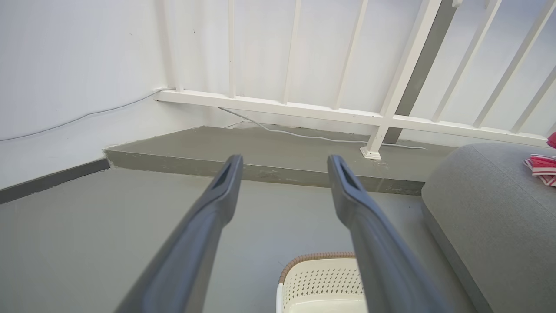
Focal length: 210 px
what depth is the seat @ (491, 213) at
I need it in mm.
444
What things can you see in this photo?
I can see a white railing, a grey floor with a raised ledge, a thin cable, a grey padded piece of furniture, red and white fabric, a cream perforated container and two gripper fingers.
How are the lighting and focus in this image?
The scene is brightly and evenly lit, with the background fairly clear and the nearby gripper fingers a little blurry.
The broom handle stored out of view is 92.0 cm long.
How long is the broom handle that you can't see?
92.0 cm
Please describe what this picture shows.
Two dark gripper fingers reach out over a grey floor towards a cream perforated container, with a white railing on a raised ledge behind and a grey padded piece of furniture on the right.
